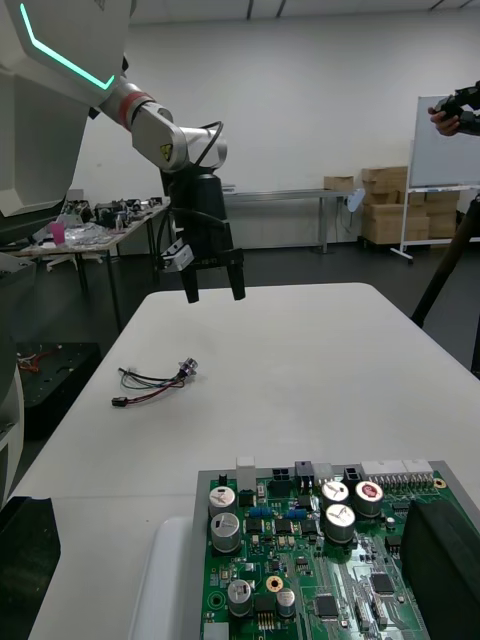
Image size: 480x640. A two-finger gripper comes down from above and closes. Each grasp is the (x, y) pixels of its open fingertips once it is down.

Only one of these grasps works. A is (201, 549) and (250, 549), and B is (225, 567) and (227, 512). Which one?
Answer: A

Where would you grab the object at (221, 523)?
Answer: [[195, 541], [256, 535]]

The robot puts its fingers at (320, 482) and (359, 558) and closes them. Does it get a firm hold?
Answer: Yes

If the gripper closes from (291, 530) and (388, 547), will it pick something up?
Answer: Yes

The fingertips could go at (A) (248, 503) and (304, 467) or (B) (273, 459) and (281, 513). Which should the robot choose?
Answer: B

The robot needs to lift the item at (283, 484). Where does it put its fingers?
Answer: [[276, 466], [286, 505]]

